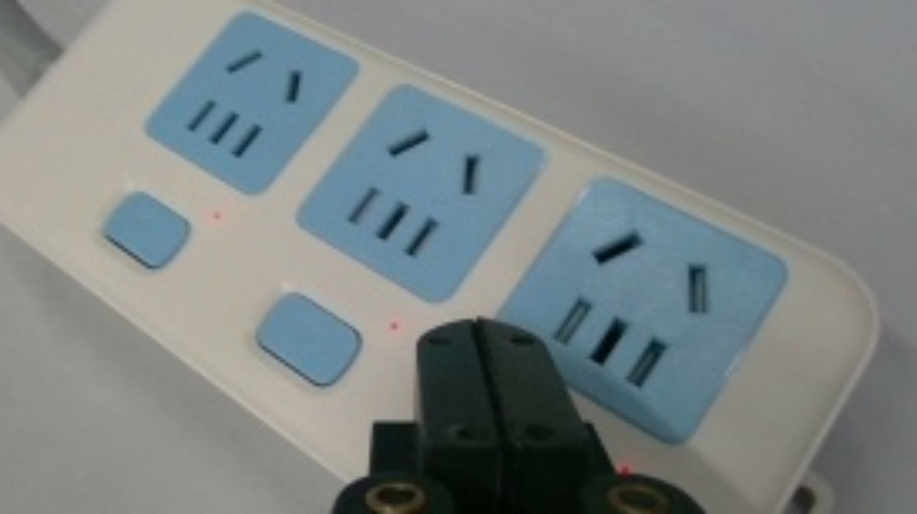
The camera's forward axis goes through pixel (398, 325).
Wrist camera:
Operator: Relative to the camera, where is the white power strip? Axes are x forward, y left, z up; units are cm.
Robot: (13.2, 3.7, 0.9)
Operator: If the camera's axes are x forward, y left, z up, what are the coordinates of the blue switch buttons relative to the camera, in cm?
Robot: (12.3, 1.5, -0.1)
